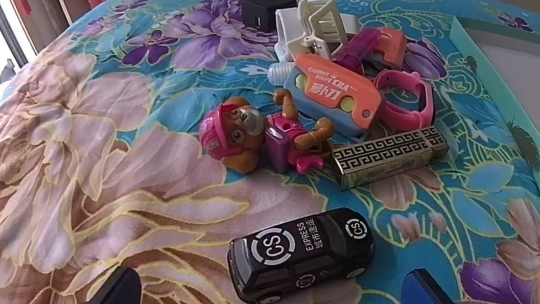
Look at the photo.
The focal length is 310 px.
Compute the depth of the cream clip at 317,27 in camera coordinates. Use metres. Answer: Looks like 0.22 metres.
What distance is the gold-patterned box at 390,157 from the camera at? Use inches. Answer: 7 inches from the camera.
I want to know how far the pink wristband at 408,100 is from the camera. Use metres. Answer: 0.23 metres.
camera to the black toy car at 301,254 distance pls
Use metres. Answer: It's roughly 0.13 metres from the lens.
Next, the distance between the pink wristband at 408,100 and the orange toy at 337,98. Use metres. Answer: 0.07 metres or so.
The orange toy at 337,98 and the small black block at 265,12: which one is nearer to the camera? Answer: It's the orange toy.
